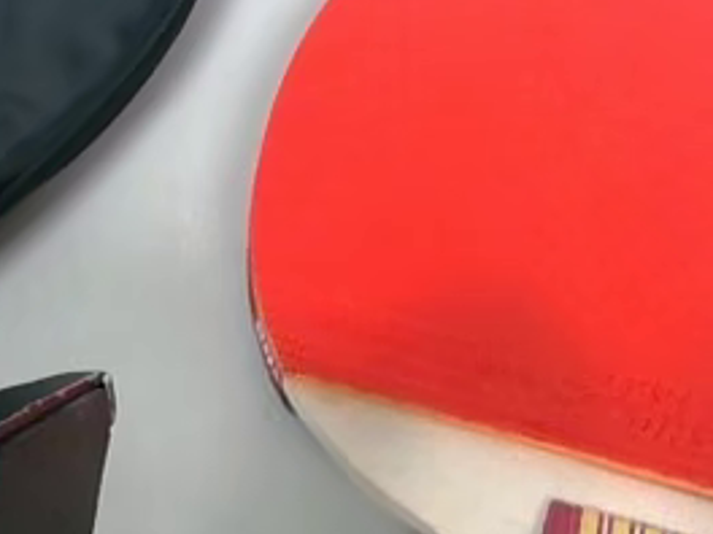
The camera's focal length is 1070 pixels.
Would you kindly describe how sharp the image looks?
The image looks rather soft and slightly blurry, with little fine detail.
Which one is less deep in the scene, the surface at (198,157) or the surface at (568,271)?
The surface at (568,271)
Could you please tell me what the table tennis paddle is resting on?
The paddle is resting on a plain, pale grey surface.
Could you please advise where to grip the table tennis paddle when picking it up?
By its handle, please.
What's the z-distance of the surface at (28,90) from the camera?
Around 7.4 inches
